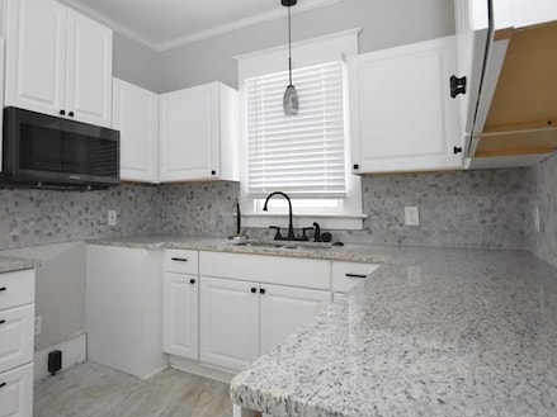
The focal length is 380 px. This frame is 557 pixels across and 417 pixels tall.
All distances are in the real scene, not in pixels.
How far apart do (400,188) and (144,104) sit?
1.98m

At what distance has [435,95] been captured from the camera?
2.19 m

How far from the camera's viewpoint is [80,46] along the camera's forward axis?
7.35 feet

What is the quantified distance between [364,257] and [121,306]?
1669 mm

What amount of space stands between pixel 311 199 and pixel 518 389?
2.34 m

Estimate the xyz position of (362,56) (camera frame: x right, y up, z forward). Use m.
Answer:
(0.50, 0.93, 2.35)

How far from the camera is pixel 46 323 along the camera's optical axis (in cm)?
243

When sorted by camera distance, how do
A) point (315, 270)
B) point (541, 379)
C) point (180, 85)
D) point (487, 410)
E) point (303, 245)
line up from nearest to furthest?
point (487, 410) < point (541, 379) < point (315, 270) < point (303, 245) < point (180, 85)

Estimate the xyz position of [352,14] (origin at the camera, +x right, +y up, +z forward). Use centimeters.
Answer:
(52, 139, 274)

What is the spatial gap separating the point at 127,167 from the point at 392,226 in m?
1.90

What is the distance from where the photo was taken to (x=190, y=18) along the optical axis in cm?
294

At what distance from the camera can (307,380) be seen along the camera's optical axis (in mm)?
557

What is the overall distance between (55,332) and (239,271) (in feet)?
4.47

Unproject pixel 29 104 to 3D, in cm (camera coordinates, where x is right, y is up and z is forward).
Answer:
(-139, 58, 195)

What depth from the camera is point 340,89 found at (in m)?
2.77

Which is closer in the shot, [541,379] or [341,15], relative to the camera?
[541,379]

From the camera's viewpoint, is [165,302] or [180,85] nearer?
[165,302]

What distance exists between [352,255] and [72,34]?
214 centimetres

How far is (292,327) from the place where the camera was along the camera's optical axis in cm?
227

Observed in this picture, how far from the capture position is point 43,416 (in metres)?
1.98

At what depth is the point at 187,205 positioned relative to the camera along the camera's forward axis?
3306 mm

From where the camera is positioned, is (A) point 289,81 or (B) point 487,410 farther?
(A) point 289,81

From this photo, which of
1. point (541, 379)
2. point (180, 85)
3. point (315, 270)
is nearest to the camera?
point (541, 379)
